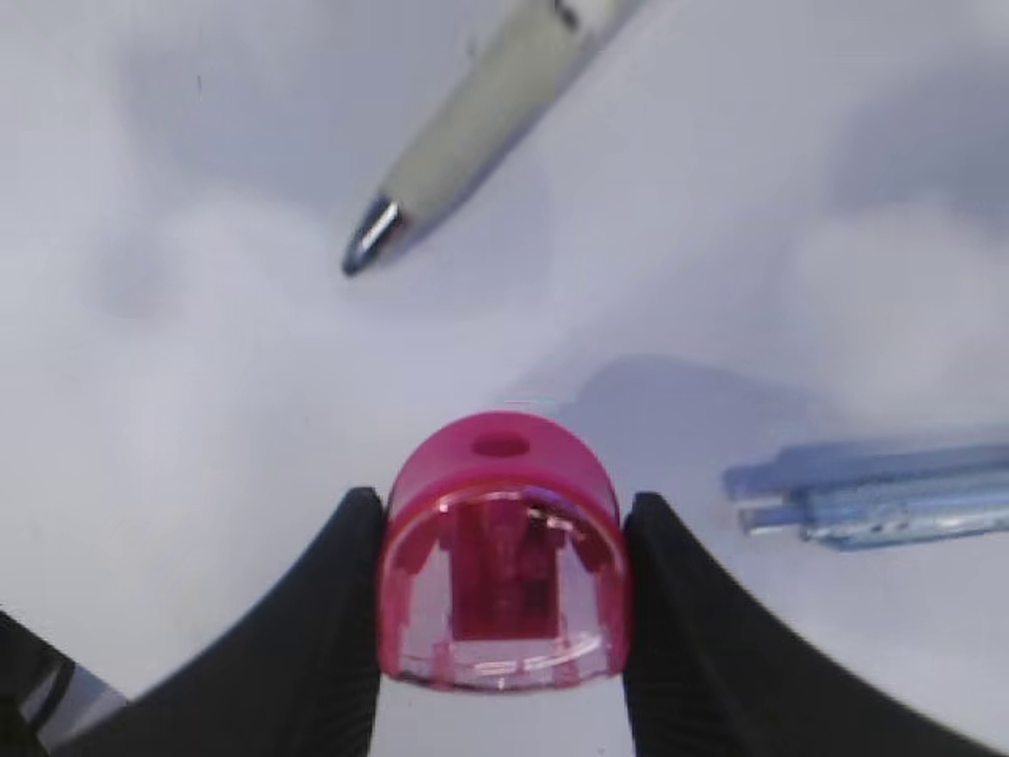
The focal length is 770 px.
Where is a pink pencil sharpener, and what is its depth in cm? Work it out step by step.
Location: (502, 551)
Edge pixels: (383, 551), (625, 551)
Size in the image = 625 − 383 = 242 px
Real size ≈ 3.1 cm
Depth = focal length × real size ÷ size in the image = 770 × 3.1 ÷ 242 = 9.9 cm
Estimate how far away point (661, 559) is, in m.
0.094
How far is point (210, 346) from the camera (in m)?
0.152
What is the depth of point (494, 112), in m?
0.125
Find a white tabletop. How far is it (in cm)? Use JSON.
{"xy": [189, 396], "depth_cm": 15.7}
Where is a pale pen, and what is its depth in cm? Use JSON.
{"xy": [473, 117], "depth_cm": 12.5}
